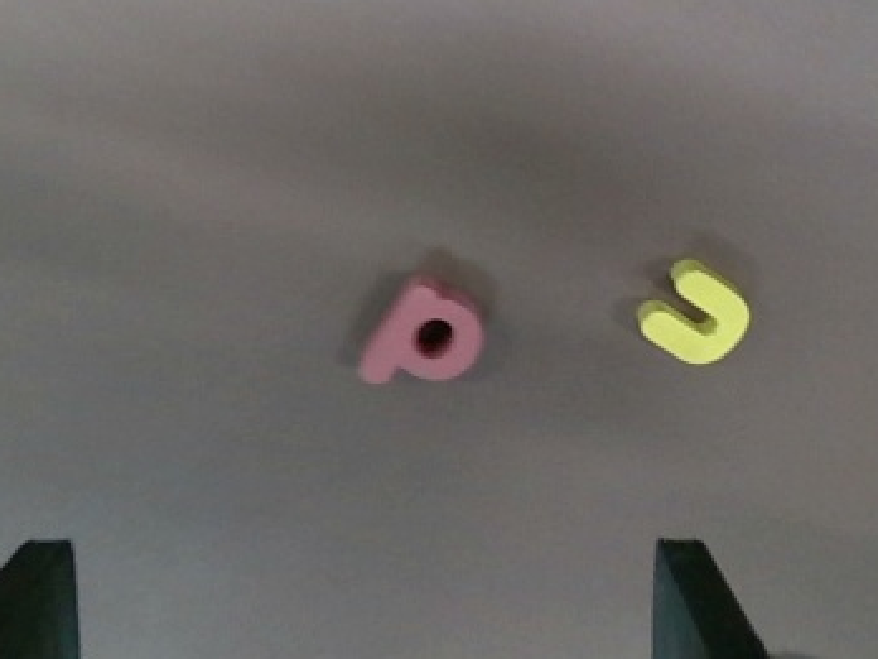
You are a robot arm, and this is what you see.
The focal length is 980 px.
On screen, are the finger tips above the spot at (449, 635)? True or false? True.
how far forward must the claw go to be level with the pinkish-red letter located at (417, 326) Approx. 0.094 meters.
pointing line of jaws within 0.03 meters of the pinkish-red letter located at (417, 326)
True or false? True.
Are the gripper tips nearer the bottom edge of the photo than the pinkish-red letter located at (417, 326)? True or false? True.
